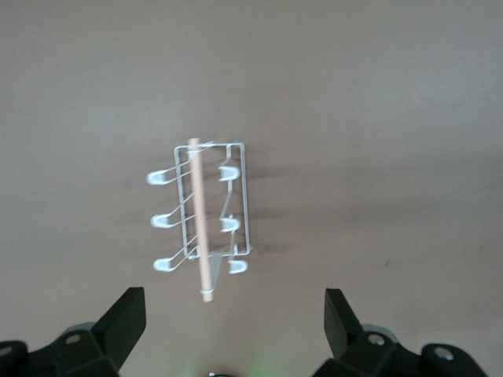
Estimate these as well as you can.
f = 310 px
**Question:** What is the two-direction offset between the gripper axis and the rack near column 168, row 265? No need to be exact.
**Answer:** Left by 126 millimeters, down by 82 millimeters.

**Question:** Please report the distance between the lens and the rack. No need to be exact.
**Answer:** 482 millimeters.

